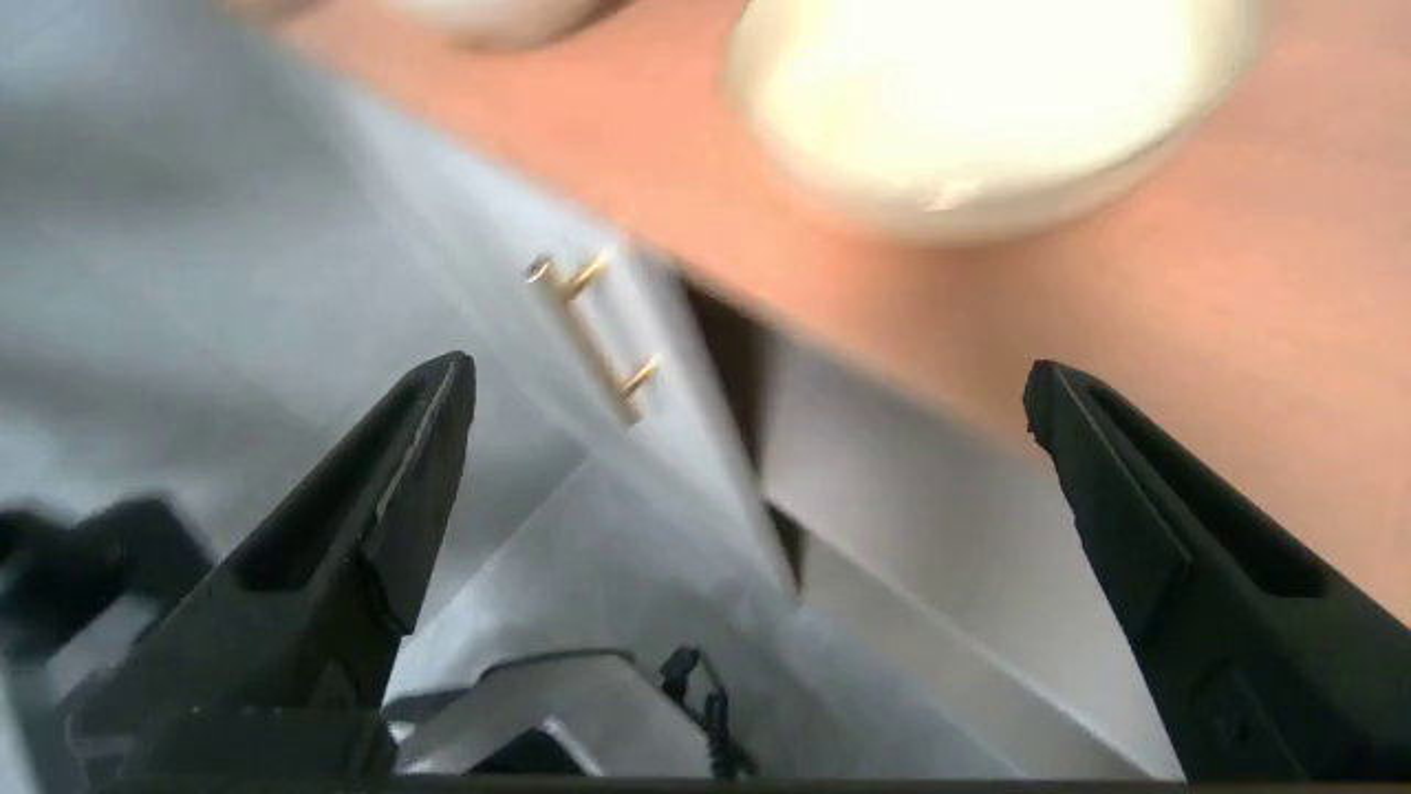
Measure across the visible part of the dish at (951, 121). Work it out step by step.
Actual size ~ 12.8 cm
Opposite edges: (748, 121), (1198, 121)
Size in the image = 1198 - 748 = 450 px
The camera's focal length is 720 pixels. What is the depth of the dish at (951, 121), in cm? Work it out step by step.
Depth = focal length * actual size / size in the image = 720 * 12.8 / 450 = 20.5 cm
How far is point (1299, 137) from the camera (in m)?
0.19
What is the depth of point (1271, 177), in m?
0.19
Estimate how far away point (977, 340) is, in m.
0.19
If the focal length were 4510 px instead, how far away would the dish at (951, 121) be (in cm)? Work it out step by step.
Depth = focal length * actual size / size in the image = 4510 * 12.8 / 450 = 128.3 cm
